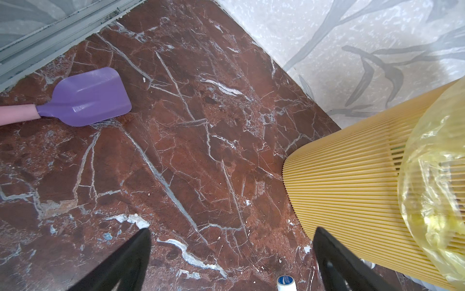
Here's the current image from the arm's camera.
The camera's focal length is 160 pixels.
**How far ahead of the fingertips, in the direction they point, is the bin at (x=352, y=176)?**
12.9 centimeters

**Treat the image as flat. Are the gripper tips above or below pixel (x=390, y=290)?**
above

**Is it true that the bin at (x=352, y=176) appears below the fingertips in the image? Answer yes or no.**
no

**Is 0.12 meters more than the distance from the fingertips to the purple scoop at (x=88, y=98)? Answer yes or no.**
no

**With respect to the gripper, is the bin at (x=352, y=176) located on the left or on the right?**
right

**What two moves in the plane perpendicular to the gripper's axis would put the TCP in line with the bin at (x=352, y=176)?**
right 17.8 centimeters, down 5.7 centimeters

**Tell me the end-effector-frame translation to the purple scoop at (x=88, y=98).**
left 19.5 centimeters, up 4.1 centimeters, forward 16.9 centimeters

